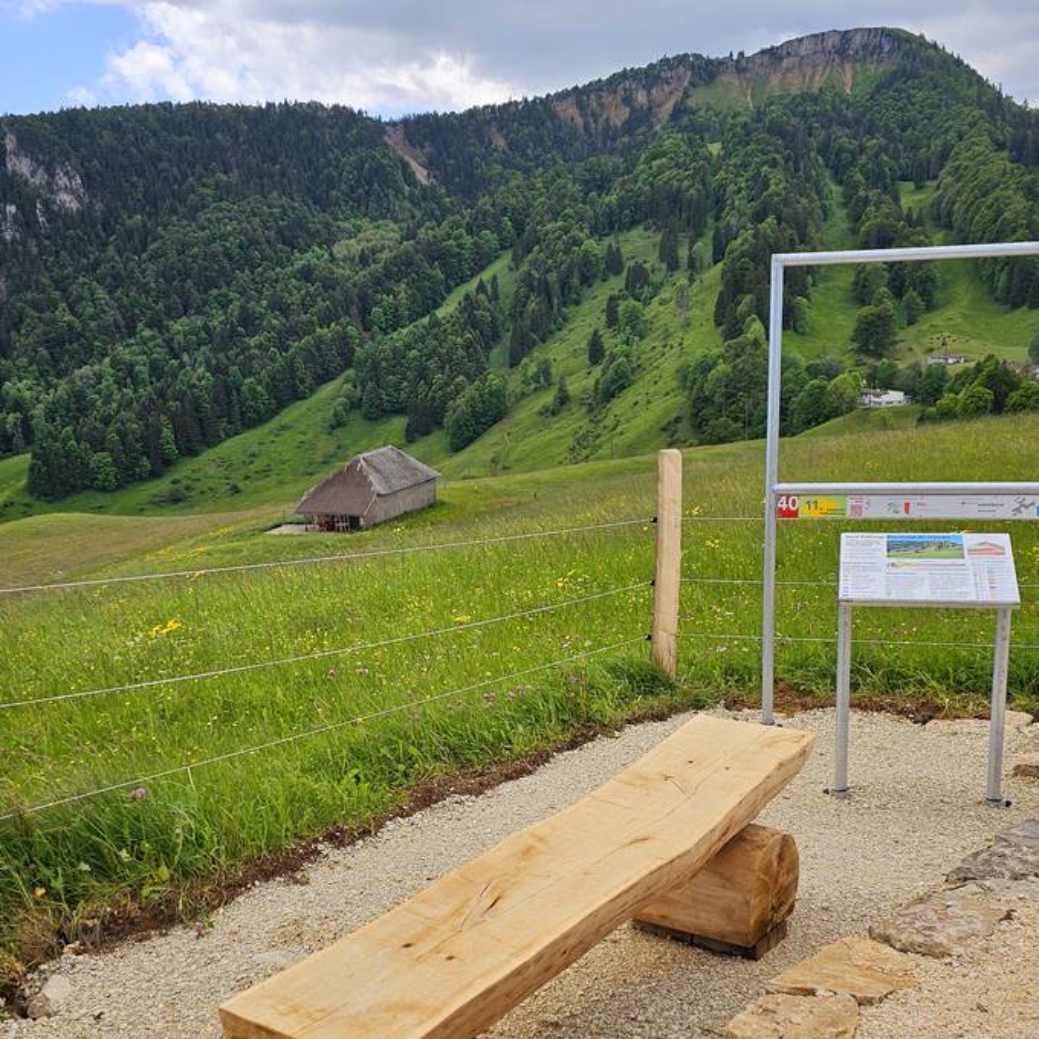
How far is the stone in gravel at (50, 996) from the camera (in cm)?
413.5
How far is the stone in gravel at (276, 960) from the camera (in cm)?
438.7
